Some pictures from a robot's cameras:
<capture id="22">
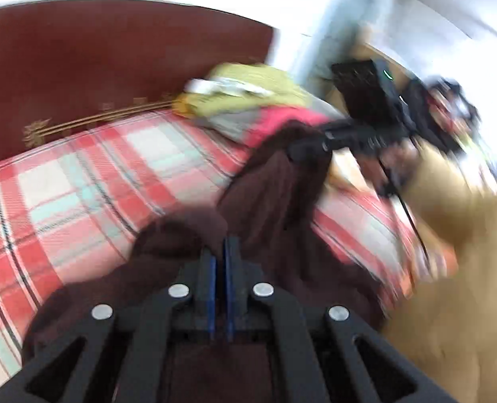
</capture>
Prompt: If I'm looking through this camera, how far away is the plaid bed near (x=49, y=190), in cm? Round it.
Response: 25

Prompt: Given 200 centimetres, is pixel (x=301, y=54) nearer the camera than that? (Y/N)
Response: Y

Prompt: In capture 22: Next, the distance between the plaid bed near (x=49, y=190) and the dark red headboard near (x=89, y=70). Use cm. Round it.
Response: 22

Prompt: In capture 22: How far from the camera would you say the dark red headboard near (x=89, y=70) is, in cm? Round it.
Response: 30

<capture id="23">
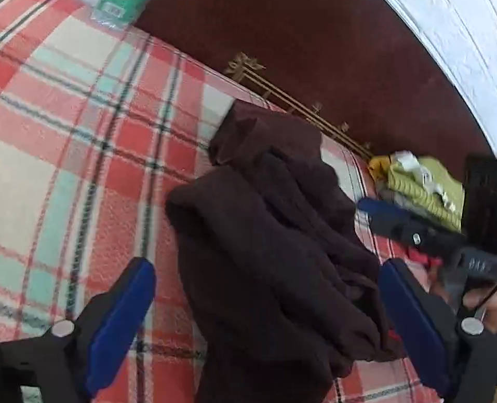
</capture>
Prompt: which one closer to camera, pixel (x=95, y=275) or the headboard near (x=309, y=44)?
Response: pixel (x=95, y=275)

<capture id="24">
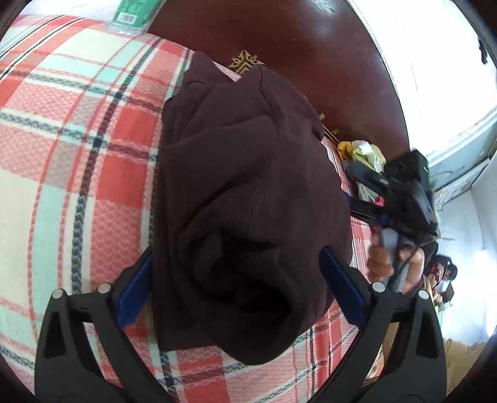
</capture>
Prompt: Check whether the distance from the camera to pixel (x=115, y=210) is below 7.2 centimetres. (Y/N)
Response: N

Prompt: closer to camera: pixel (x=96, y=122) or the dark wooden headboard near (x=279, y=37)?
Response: pixel (x=96, y=122)

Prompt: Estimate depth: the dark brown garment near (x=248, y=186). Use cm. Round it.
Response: 10

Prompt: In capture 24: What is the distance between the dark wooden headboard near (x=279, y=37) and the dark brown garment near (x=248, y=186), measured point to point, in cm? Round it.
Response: 26

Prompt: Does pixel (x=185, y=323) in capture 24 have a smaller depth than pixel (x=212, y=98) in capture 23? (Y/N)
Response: Y

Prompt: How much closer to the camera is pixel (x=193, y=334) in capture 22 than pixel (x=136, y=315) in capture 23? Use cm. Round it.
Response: 3

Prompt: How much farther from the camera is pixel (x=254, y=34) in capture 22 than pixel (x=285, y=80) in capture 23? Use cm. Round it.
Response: 9

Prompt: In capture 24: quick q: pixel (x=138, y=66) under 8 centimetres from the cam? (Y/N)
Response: N

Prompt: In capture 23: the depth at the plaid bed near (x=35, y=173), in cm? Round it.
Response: 20

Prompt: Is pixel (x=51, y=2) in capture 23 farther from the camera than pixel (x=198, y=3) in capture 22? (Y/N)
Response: N

